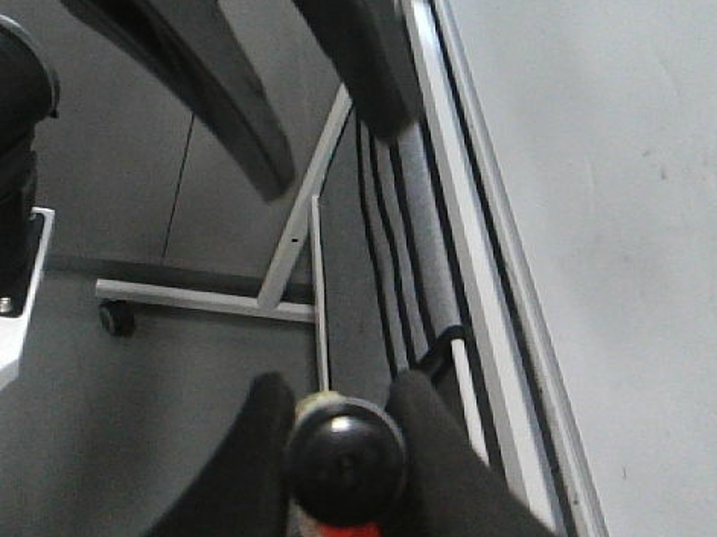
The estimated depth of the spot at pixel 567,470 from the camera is 39.9 centimetres.
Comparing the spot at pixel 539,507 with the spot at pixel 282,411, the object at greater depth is the spot at pixel 539,507.
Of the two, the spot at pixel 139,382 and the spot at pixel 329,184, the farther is the spot at pixel 139,382.
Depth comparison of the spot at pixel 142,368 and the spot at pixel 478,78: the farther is the spot at pixel 142,368.
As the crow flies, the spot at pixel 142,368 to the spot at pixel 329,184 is 49.5 centimetres.
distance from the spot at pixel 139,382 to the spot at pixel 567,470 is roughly 94.8 centimetres
